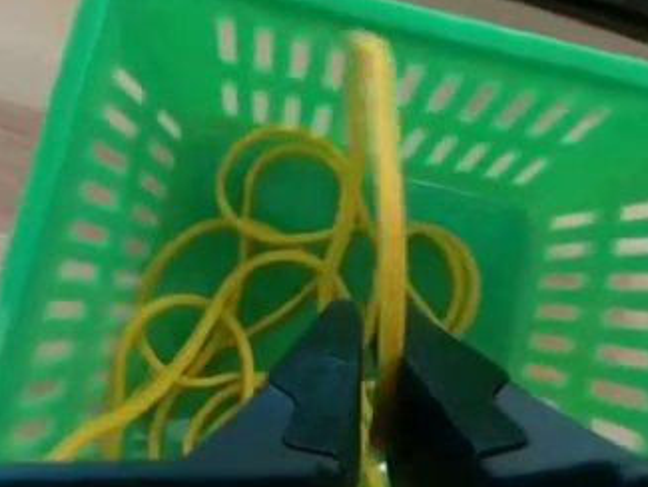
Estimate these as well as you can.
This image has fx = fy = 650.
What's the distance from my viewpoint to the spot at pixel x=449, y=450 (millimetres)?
about 67 mm
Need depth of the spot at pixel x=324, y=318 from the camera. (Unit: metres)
about 0.092 m
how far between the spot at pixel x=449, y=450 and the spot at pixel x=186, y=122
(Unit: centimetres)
about 10.4 cm
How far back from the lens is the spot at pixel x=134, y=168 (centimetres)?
about 12.9 cm
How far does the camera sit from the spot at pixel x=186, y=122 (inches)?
about 5.8 in
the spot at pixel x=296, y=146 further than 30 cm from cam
no
